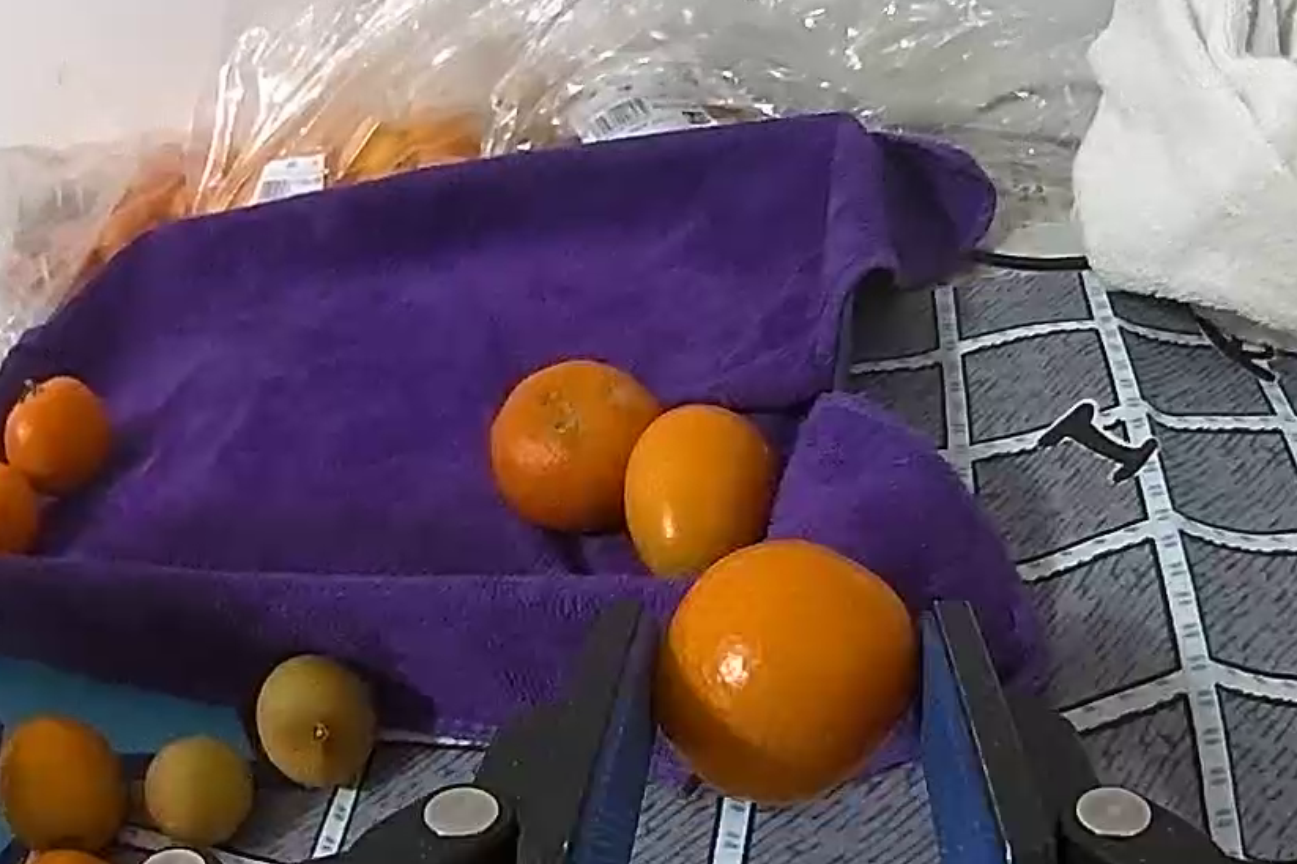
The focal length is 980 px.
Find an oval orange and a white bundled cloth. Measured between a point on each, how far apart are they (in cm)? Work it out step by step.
Oval orange: pixel (788, 648), depth ≈ 10.5 cm
White bundled cloth: pixel (1288, 164), depth ≈ 20.9 cm
Offset across the image ≈ 14.6 cm
Depth offset = 20.9 - 10.5 = 10.4 cm
Straight-line distance = sqrt(offset across the image^2 + depth offset^2) = sqrt(14.6^2 + 10.4^2) = 17.9 cm
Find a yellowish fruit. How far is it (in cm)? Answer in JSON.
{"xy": [194, 784], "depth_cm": 16.1}
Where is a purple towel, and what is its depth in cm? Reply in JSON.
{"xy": [298, 371], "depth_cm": 31.1}
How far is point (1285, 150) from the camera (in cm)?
21.0
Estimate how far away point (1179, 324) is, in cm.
25.6
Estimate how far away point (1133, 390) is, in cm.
22.4
